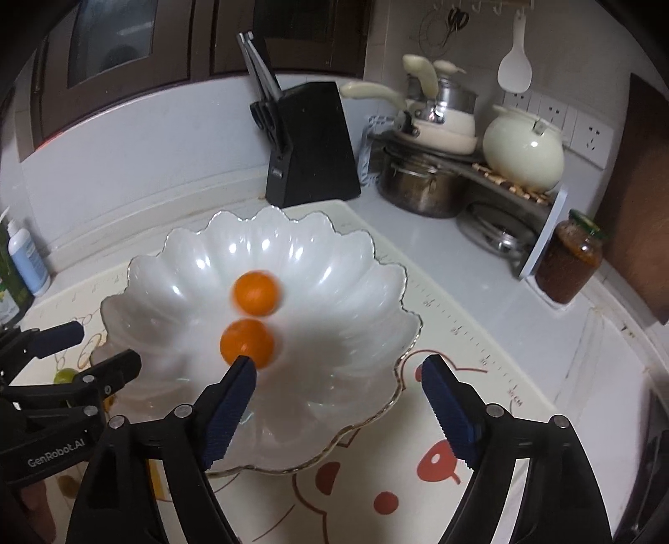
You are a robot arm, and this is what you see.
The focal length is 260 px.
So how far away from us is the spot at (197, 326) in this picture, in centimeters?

24.1 cm

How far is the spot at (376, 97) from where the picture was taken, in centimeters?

31.6 cm

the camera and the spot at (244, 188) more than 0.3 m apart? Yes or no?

yes

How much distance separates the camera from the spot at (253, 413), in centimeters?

18.4 cm

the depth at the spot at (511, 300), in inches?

12.7 in

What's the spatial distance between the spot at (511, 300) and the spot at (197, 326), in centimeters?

41.7 cm

